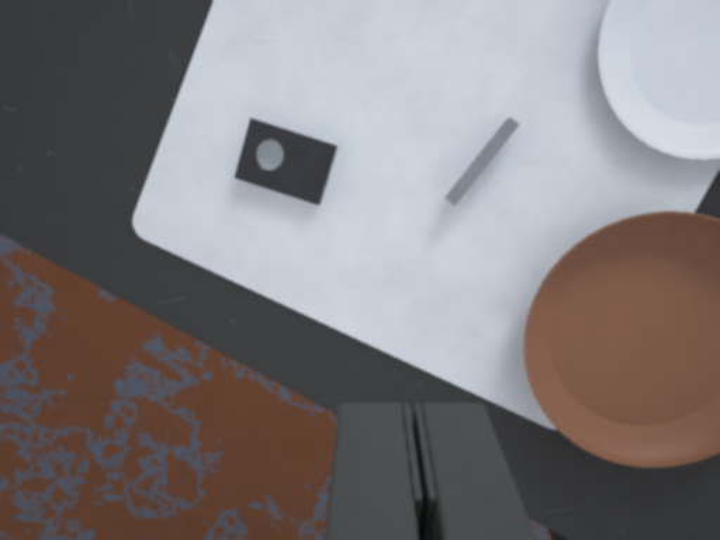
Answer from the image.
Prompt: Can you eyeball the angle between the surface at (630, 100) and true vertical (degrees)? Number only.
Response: 69

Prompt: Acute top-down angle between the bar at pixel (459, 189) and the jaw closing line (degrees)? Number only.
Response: 53

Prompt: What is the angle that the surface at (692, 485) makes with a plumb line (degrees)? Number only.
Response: 90

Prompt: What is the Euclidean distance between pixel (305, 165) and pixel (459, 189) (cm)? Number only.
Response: 11.3

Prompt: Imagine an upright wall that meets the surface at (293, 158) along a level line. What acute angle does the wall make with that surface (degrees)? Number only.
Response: 90

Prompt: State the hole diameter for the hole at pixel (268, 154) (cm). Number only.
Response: 2.3

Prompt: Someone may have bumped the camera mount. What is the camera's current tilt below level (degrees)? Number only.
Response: 79

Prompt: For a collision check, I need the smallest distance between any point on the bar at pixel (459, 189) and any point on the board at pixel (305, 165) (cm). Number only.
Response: 8.7

